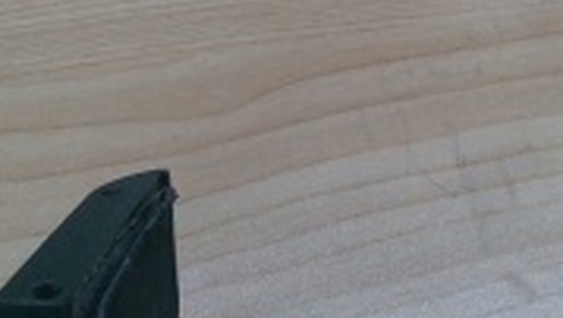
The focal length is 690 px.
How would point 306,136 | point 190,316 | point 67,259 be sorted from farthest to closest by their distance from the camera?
point 306,136 > point 190,316 > point 67,259

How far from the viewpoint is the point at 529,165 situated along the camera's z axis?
148mm

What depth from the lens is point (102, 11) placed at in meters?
0.18

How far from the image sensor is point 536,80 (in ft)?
0.53

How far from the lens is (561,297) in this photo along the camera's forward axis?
0.436 feet

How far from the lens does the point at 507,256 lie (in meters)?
0.14

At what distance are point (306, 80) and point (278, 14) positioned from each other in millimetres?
22

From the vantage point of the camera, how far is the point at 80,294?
0.07 metres

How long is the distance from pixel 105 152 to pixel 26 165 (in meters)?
0.02

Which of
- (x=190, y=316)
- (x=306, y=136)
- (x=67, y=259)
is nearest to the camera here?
(x=67, y=259)

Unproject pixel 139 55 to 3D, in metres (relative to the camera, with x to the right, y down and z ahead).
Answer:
(-0.034, -0.025, 0.168)

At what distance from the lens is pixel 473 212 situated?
0.471 ft

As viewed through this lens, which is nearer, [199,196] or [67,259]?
[67,259]

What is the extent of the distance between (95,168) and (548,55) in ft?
0.36

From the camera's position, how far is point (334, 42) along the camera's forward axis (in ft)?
0.55

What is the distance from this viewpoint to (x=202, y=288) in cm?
13.7

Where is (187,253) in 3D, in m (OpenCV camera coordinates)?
(-0.019, 0.020, 0.142)

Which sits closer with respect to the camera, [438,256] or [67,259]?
[67,259]

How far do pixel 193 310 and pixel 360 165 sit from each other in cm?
4.7

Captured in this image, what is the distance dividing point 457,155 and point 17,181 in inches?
3.81

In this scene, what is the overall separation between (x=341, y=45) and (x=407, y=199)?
0.146 feet

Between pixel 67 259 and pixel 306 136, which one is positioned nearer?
pixel 67 259

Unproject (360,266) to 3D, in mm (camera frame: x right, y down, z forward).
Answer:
(16, 22, 138)
